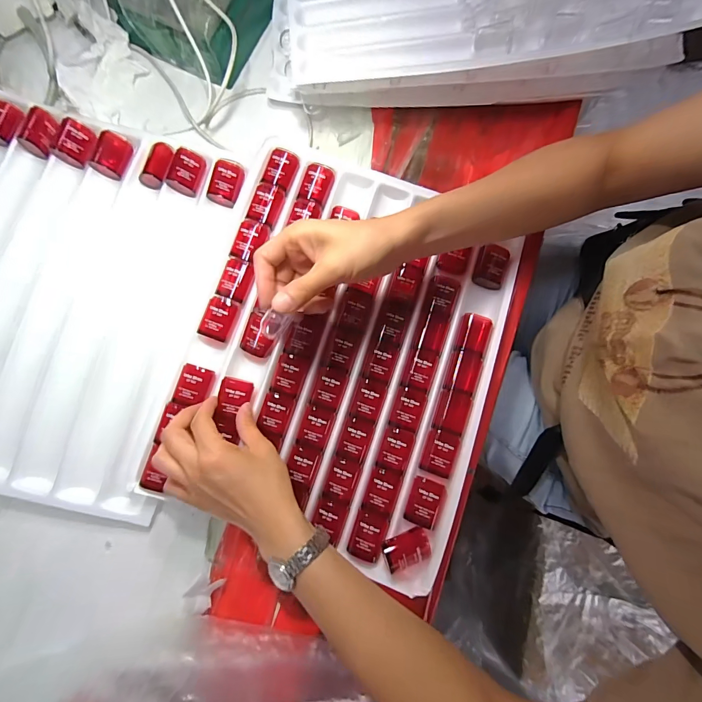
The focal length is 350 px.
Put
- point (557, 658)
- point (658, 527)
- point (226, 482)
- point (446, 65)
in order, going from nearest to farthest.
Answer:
1. point (658, 527)
2. point (226, 482)
3. point (446, 65)
4. point (557, 658)

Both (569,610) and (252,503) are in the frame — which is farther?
(569,610)

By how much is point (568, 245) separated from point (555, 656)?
0.670 meters

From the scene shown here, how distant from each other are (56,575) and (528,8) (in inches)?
27.12

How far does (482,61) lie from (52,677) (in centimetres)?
64.8

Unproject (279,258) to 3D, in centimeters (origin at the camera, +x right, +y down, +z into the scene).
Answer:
(-5.8, -7.5, 28.6)

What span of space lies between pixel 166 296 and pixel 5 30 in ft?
1.130

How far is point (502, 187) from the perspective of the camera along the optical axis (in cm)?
29.2

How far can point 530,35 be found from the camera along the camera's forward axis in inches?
13.06

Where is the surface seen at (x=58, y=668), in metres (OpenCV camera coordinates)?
(-0.235, 0.255, 0.283)

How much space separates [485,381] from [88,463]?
414 mm

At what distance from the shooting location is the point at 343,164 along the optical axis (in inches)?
15.59

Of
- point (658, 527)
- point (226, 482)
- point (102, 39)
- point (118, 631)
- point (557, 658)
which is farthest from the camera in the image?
point (557, 658)

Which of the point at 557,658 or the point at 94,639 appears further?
the point at 557,658

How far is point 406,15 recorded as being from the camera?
0.342 m

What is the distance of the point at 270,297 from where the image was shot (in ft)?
0.953

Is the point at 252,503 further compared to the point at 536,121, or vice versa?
the point at 536,121

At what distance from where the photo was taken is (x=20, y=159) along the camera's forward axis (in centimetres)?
38.3

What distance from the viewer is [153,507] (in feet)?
1.158

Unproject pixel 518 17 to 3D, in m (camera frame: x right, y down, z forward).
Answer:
(0.155, -0.308, 0.326)

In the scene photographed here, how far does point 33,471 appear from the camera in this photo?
34.6cm

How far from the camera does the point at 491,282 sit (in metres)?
0.369

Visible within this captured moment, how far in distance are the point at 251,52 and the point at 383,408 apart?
0.444m
